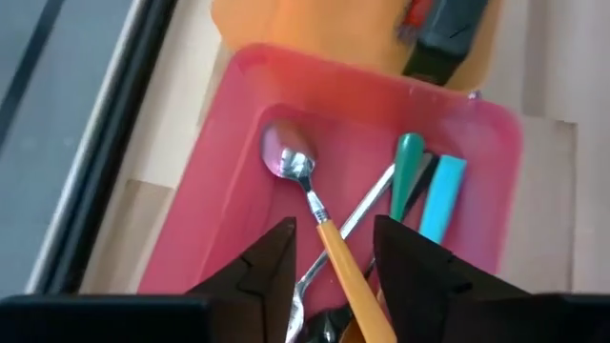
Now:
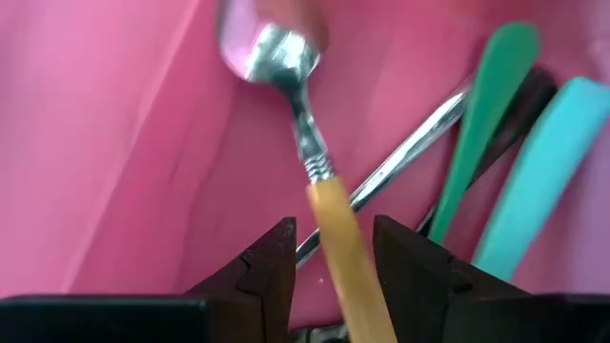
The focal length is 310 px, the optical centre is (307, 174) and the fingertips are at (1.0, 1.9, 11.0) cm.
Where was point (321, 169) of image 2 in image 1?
[323, 216]
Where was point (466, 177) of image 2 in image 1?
[401, 214]
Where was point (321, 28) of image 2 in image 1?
[313, 147]
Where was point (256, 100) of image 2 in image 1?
[285, 187]
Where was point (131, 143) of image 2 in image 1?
[220, 220]
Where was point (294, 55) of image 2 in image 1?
[302, 162]
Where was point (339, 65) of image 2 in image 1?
[325, 165]
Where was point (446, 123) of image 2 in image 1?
[384, 186]
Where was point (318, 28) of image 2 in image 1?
[312, 147]
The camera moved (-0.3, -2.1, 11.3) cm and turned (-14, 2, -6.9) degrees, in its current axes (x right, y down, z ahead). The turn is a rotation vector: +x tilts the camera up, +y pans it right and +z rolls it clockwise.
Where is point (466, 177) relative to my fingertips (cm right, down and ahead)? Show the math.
Same point in image 1: (401, 214)
Lens distortion: small
With the camera's turn undone = (401, 214) rotated by (14, -2, 6.9) degrees = (388, 148)
Parallax in x = 388 - 466 = -78 px
Pixels from centre = 388 - 307 = 81 px
Depth = (focal length × move right - pixels from centre × move ahead) / parallax = (310 × (-0.3) - 81 × 11.3) / (-78) = (-93 - 915.3) / (-78) = -1008.3 / (-78) = 12.9 cm
Right of the camera = (x - centre x) × depth / focal length = (466 - 307) × 12.9 / 310 = 6.6 cm
Down from the camera = (y - centre y) × depth / focal length = (177 - 174) × 12.9 / 310 = 0.1 cm
Offset = (right, down, depth) - fingertips = (6.6, 0.1, 12.9) - (1.0, 1.9, 11.0) = (5.6, -1.8, 1.9) cm
Between the fingers? no
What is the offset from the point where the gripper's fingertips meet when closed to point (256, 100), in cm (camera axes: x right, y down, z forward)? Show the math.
Same point in image 1: (285, 187)
Lens distortion: small
With the camera's turn undone = (285, 187) rotated by (14, -2, 6.9) degrees = (277, 107)
Parallax in x = 277 - 256 = 21 px
Pixels from centre = 277 - 307 = -30 px
Depth = (focal length × move right - pixels from centre × move ahead) / parallax = (310 × (-0.3) - (-30) × 11.3) / 21 = (-93 - (-339)) / 21 = 246 / 21 = 11.7 cm
Right of the camera = (x - centre x) × depth / focal length = (256 - 307) × 11.7 / 310 = -1.9 cm
Down from the camera = (y - centre y) × depth / focal length = (100 - 174) × 11.7 / 310 = -2.8 cm
Offset = (right, down, depth) - fingertips = (-1.9, -2.8, 11.7) - (1.0, 1.9, 11.0) = (-2.9, -4.7, 0.7) cm
Between the fingers? no
